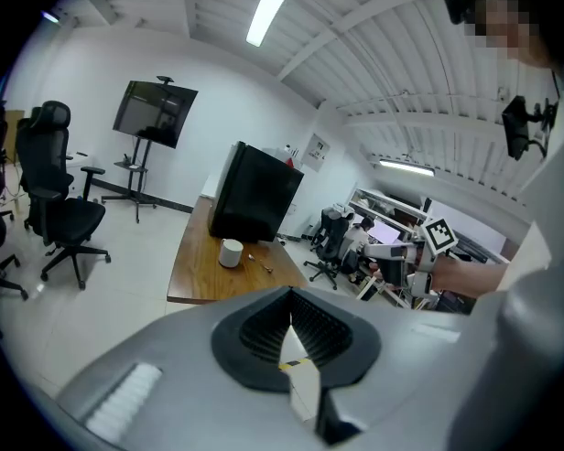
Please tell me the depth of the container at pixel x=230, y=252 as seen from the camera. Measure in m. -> The depth is 0.508 meters.
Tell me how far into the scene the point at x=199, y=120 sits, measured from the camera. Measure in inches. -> It's 61.7 inches away.
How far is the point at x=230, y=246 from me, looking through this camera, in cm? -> 52.1 centimeters.
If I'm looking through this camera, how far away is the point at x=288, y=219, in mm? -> That's 2777 millimeters.
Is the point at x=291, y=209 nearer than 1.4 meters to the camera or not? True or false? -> False
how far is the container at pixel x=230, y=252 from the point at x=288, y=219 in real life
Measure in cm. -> Straight line: 230.6 centimeters.
